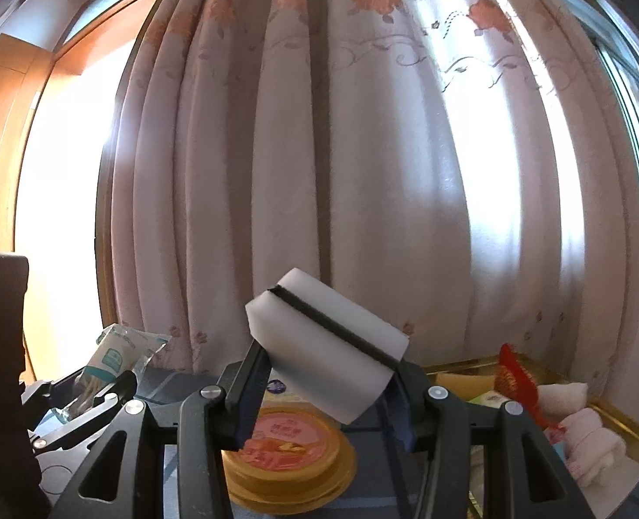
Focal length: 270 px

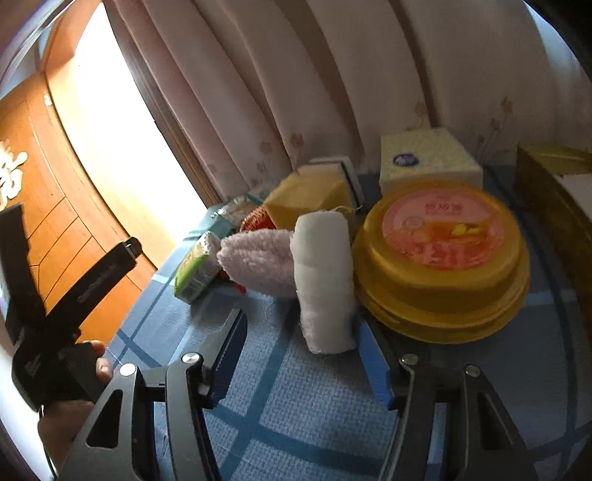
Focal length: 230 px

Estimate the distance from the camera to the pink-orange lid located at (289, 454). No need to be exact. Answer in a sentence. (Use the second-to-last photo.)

The camera sees the pink-orange lid located at (289, 454) at a depth of 6 inches.

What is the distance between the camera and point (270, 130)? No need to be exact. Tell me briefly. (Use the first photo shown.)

The distance from the camera to point (270, 130) is 13 inches.

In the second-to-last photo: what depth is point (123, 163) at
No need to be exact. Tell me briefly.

The distance from the camera to point (123, 163) is 12 inches.

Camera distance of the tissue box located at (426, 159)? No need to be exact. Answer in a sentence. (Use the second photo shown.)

Seen from the camera, the tissue box located at (426, 159) lies at a depth of 6 inches.

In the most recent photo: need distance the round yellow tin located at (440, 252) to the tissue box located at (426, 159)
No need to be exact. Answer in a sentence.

The segment joining the round yellow tin located at (440, 252) and the tissue box located at (426, 159) has a length of 4 inches.

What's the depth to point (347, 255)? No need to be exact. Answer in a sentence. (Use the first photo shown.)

The distance from the camera to point (347, 255) comes out to 14 inches.

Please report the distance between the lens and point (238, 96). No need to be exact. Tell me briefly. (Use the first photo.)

Point (238, 96) has a depth from the camera of 13 inches.

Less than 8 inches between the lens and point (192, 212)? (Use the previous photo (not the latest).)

no

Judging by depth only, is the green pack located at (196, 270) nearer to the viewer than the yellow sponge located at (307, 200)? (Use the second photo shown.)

no

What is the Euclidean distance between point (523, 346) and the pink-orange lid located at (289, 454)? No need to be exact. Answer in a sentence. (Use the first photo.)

Going straight from point (523, 346) to the pink-orange lid located at (289, 454) covers 16 inches.

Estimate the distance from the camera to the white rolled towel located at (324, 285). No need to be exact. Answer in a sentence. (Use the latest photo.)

The white rolled towel located at (324, 285) sits 5 inches from the camera.

